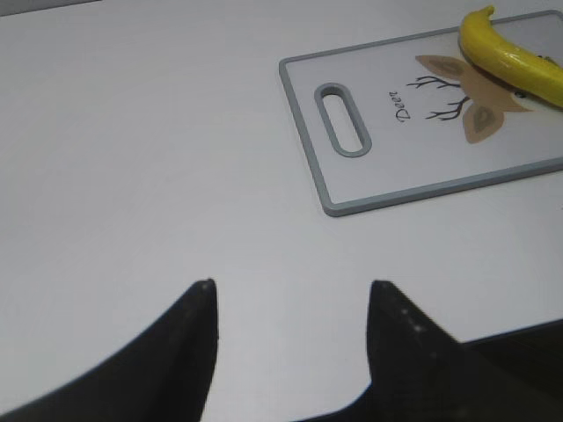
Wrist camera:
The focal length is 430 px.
Give me the range from the camera to the point at (x=442, y=129). Give it in cm. Return JSON. -> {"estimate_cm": 44.4}
If I drew a straight line from the point at (x=370, y=167) to the board at (x=352, y=198), how long would it be? Give it in cm. Return JSON. -> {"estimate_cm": 4.1}
How far is the board at (x=352, y=198) from me, looking through this camera? Give it in cm. Return JSON. -> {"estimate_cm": 40.0}
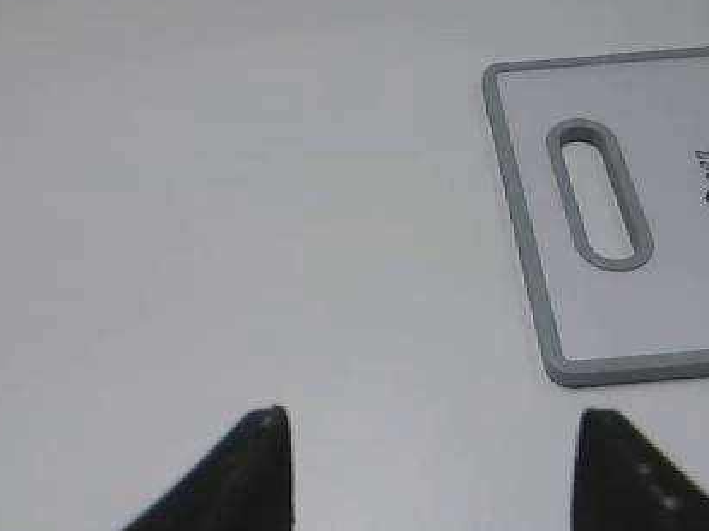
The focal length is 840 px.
Give me the range from the camera to the point at (x=509, y=137). Give it in cm. Return JSON. -> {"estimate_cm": 47.5}
If I drew a straight line from the point at (x=583, y=292) to the board at (x=524, y=242), how long would it be? Give it in cm. Return JSON. -> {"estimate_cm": 4.2}
How far is the board at (x=524, y=242) from me, looking through this camera? Give it in cm. Return JSON. -> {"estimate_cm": 42.7}
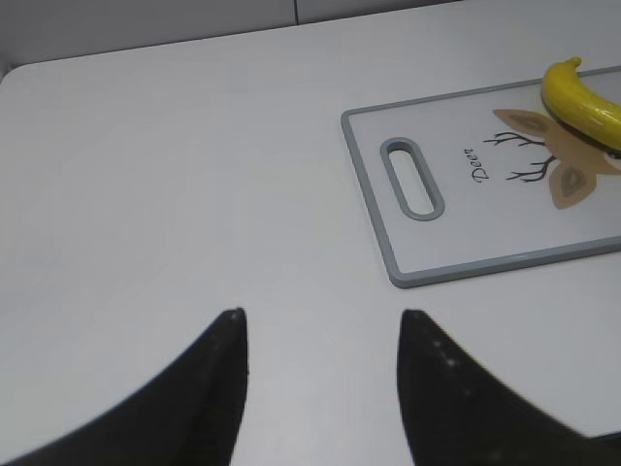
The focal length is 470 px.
Give me the range from the camera to the board at (x=466, y=267). Give it in cm. Return JSON. -> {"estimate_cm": 38.8}
If I drew a straight line from the point at (x=218, y=46) to the point at (x=275, y=92), how long would it be? Give it in cm. Return JSON. -> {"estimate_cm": 13.6}
How far is the point at (x=31, y=21) from me, looking through this camera? Give it in cm. Return JSON. -> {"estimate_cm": 60.7}
